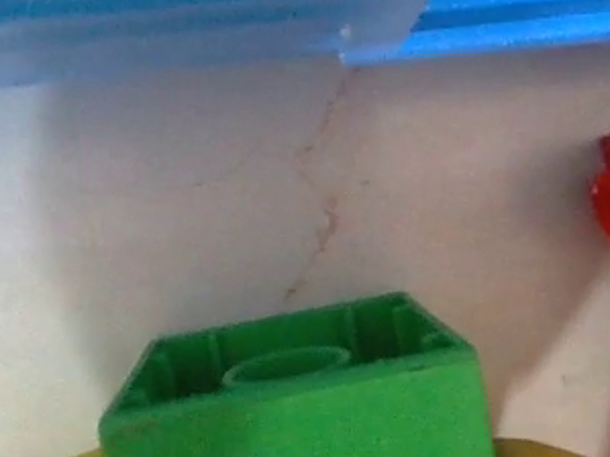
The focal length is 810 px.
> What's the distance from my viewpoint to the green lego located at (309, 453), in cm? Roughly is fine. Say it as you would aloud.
Seven centimetres
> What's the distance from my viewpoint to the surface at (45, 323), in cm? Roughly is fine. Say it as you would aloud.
Ten centimetres
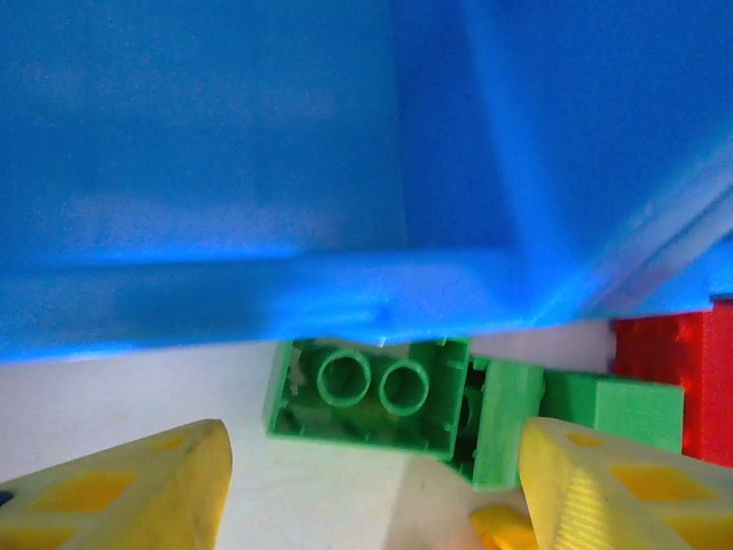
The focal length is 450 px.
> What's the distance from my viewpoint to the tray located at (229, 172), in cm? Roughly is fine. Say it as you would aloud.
Twelve centimetres
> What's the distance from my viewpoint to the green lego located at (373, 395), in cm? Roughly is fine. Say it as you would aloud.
Twelve centimetres
